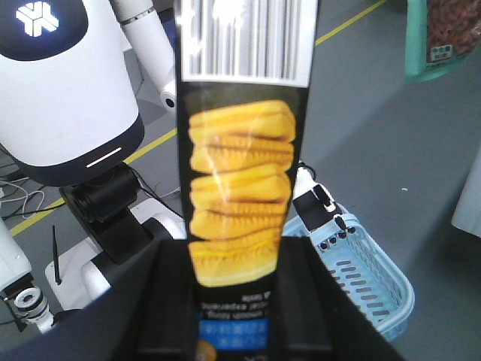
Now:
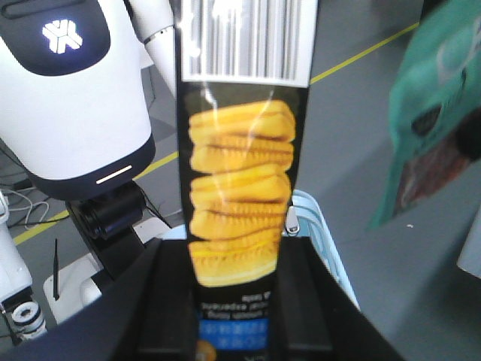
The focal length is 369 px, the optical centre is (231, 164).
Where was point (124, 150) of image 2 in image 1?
[112, 133]
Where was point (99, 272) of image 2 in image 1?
[99, 255]
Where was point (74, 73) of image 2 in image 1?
[51, 57]
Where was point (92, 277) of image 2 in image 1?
[92, 260]
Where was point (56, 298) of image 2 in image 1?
[59, 283]
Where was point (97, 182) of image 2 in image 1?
[87, 166]
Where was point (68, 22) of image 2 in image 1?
[42, 4]
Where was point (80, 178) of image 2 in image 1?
[69, 163]
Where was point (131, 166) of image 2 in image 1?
[120, 148]
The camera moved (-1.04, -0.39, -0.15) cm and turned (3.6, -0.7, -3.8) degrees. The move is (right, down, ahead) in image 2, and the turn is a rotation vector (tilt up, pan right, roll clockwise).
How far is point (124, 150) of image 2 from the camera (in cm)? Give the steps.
In image 1: (112, 133)
Lens distortion: small
With the camera's turn undone = (112, 133) rotated by (-3.6, 0.7, 3.8) degrees = (119, 149)
Disparity in x = 119 − 124 = -5 px, too small to triangulate
Estimated depth ≈ 73.9 cm
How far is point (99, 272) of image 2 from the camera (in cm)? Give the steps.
In image 1: (99, 255)
Lens distortion: small
With the camera's turn undone = (99, 255) rotated by (-3.6, 0.7, 3.8) degrees = (95, 271)
Disparity in x = 95 − 99 = -4 px, too small to triangulate
Estimated depth ≈ 103.9 cm
